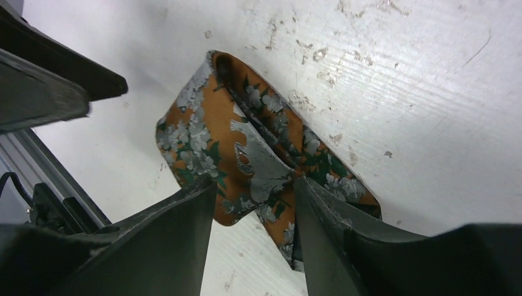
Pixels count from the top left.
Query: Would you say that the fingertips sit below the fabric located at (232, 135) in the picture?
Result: Yes.
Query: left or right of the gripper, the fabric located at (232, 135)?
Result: Looks like left.
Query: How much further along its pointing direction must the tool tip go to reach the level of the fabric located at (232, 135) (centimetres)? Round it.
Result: The fabric located at (232, 135): 2 centimetres.
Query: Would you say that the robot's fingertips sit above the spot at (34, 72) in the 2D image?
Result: No.
